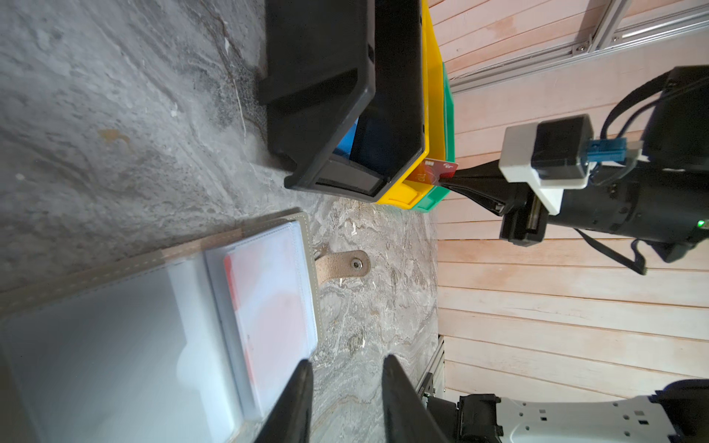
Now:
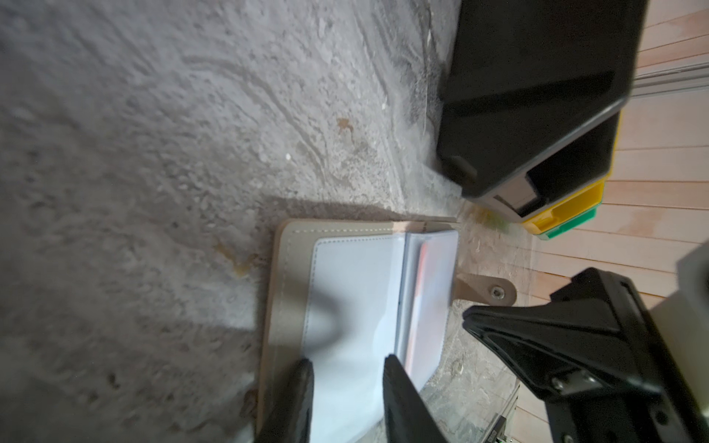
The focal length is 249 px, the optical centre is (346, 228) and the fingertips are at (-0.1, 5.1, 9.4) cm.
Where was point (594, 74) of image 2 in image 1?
[346, 72]
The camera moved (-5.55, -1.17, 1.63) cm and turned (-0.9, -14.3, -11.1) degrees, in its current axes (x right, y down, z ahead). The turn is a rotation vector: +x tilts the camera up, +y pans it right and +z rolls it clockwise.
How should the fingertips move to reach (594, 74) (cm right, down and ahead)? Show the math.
In image 1: (346, 72)
Lens distortion: small
Corrected for the turn = (346, 72) rotated by (0.9, 14.3, 11.1) degrees = (442, 68)
Parallax in x = 442 - 594 = -152 px
Pixels from centre = 442 - 346 = 96 px
Depth = (focal length × move right - pixels from centre × move ahead) / parallax = (249 × (-5.55) - 96 × 1.63) / (-152) = (-1381.95 - 156.48) / (-152) = -1538.43 / (-152) = 10.1 cm
Right of the camera ≈ 10.1 cm
Down from the camera ≈ -5.9 cm
From the fingertips = (right, down, depth) - fingertips = (10.1, -5.9, 10.1) - (-0.1, 5.1, 9.4) = (10.2, -11.0, 0.7) cm
Between the fingers? no
